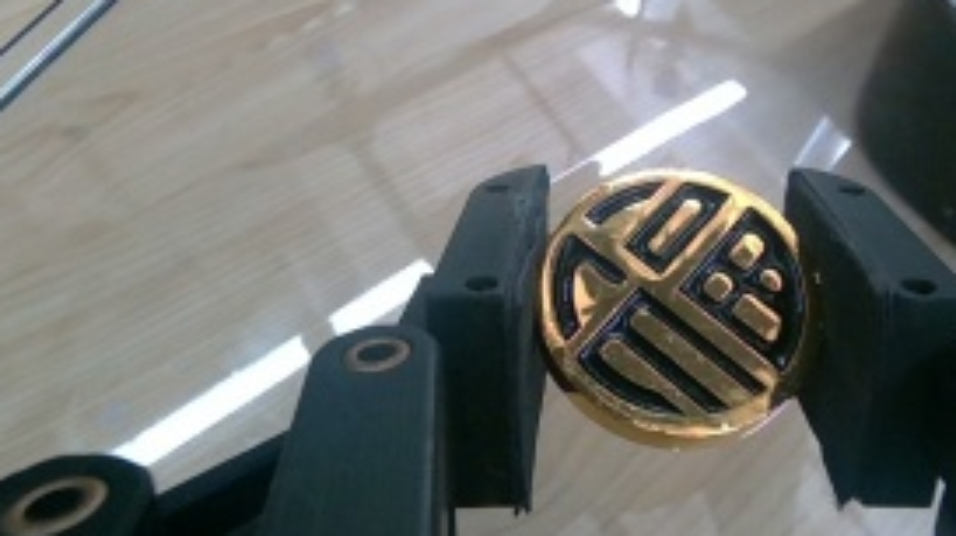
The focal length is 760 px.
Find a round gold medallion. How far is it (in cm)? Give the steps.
Location: (674, 285)
Edges: (675, 173), (675, 446)
Span in the image = 446 - 173 = 273 px
True span ~ 3.5 cm
Distance = focal length * true span / span in the image = 760 * 3.5 / 273 = 9.7 cm
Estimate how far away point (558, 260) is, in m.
0.095
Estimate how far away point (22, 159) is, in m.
0.238
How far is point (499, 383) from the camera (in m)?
0.077
